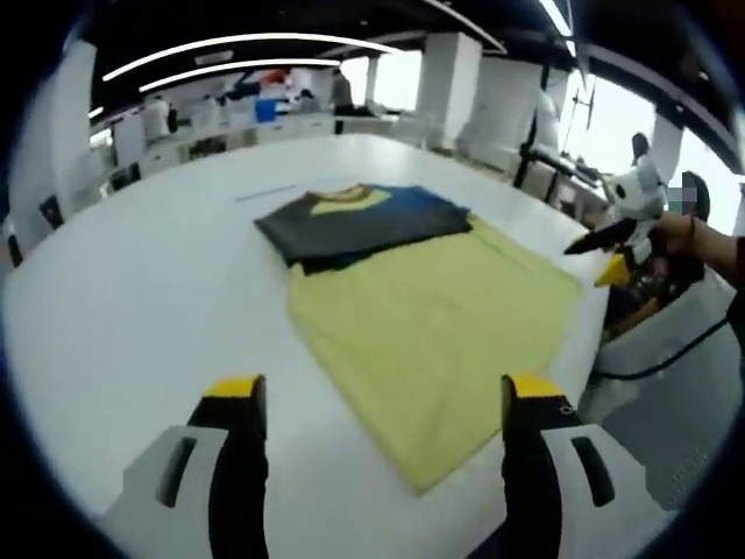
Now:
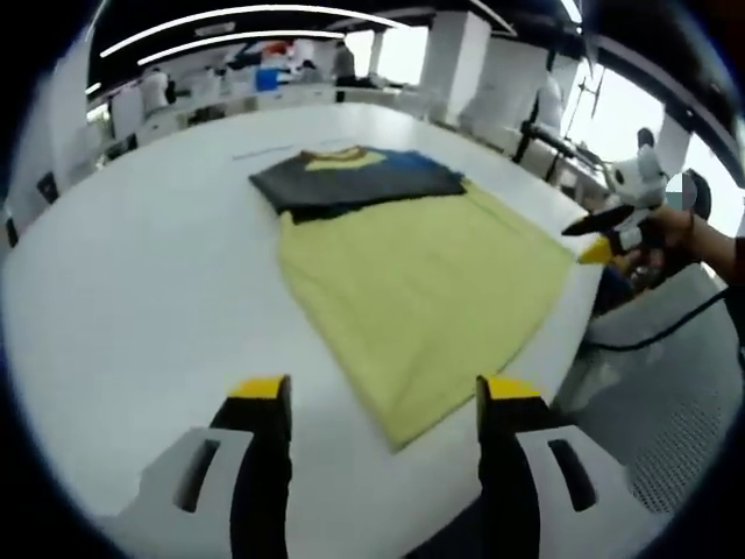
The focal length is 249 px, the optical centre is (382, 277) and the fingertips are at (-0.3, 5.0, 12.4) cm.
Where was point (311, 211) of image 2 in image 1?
[321, 262]
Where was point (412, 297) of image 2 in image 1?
[425, 349]
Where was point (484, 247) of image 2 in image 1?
[493, 289]
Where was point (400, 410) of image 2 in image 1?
[420, 458]
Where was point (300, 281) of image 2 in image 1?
[314, 336]
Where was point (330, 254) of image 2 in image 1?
[342, 306]
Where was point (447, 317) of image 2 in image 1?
[460, 365]
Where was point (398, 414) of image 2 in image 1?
[419, 461]
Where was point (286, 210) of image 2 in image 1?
[297, 262]
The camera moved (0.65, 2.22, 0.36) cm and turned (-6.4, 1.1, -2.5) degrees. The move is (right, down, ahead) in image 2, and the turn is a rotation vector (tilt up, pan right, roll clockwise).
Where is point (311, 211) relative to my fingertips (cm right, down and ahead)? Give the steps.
Same point in image 1: (321, 262)
Lens distortion: too large to triangulate
Estimated depth ≈ 26.9 cm
Right of the camera ≈ -8.1 cm
Down from the camera ≈ -7.5 cm
Offset = (right, down, depth) − fingertips = (-8.1, -7.5, 26.9) − (-0.3, 5.0, 12.4) = (-7.8, -12.5, 14.5) cm
Between the fingers? no
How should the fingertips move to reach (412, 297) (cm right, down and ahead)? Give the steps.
Same point in image 1: (425, 349)
Lens distortion: too large to triangulate
Estimated depth ≈ 21.0 cm
Right of the camera = (x − centre x) × depth / focal length = (412 − 382) × 21.0 / 249 = 2.5 cm
Down from the camera = (y − centre y) × depth / focal length = (297 − 277) × 21.0 / 249 = 1.7 cm
Offset = (right, down, depth) − fingertips = (2.5, 1.7, 21.0) − (-0.3, 5.0, 12.4) = (2.8, -3.3, 8.6) cm
Between the fingers? no
